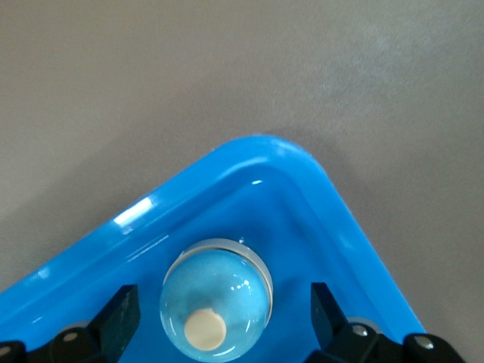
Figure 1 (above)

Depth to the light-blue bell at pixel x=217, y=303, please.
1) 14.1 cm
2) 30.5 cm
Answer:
1
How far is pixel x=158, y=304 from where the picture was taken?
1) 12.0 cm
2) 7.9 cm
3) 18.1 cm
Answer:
3
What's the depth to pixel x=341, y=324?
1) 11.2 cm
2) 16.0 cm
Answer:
1
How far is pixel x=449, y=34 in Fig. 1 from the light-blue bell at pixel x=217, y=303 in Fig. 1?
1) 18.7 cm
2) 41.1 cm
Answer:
1
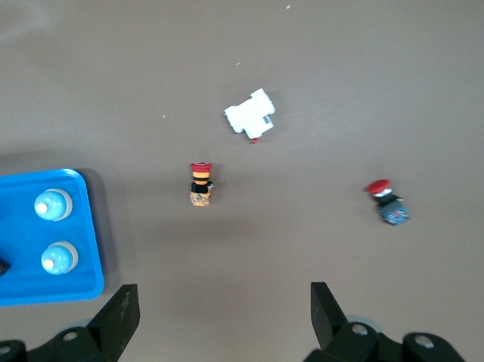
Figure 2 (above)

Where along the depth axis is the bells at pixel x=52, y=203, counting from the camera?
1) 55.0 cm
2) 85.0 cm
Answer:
1
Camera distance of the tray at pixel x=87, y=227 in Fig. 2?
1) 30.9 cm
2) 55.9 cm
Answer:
2
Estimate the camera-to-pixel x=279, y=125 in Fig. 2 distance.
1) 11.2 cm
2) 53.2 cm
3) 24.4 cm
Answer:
2
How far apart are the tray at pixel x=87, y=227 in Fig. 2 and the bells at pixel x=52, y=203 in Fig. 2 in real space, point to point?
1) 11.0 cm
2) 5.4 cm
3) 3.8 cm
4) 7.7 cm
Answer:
4
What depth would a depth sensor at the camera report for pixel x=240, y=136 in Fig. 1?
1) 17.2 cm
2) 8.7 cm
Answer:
1
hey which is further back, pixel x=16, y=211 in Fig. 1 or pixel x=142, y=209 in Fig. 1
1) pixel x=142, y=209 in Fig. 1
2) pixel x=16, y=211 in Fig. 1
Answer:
2
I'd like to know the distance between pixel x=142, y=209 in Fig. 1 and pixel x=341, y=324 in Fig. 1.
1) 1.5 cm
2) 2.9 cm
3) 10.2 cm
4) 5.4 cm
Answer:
3
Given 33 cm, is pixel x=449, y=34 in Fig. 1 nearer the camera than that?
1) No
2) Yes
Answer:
2
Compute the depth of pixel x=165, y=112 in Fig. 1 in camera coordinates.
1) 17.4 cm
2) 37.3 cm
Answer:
1
